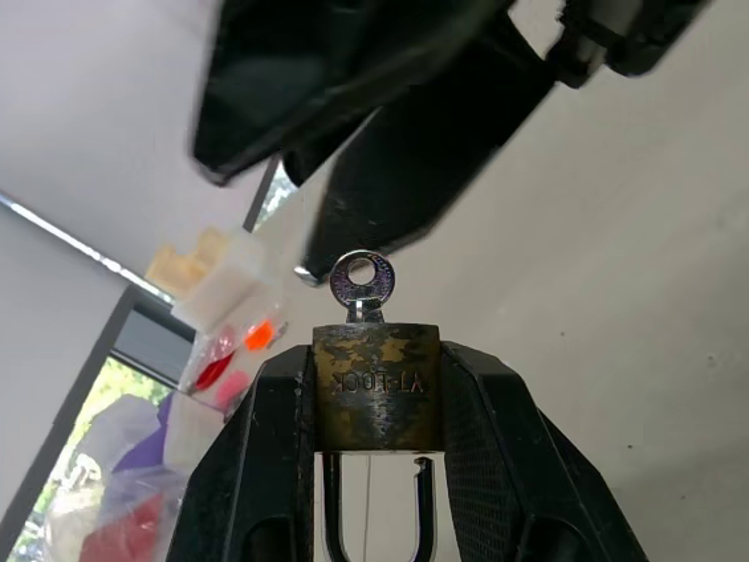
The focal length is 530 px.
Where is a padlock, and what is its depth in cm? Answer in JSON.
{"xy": [375, 365], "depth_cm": 9.2}
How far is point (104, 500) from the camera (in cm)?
35.9
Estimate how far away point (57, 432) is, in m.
0.698
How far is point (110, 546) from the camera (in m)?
0.335
